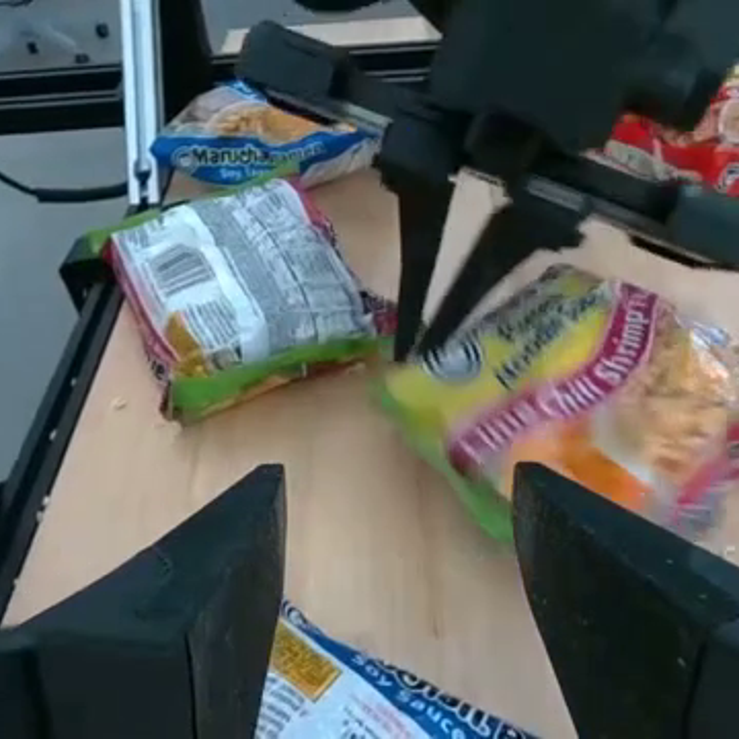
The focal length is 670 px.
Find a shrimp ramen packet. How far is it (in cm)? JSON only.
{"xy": [592, 386], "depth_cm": 21.9}
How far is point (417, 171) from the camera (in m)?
0.214
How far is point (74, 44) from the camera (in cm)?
309.8
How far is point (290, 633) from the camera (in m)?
0.174
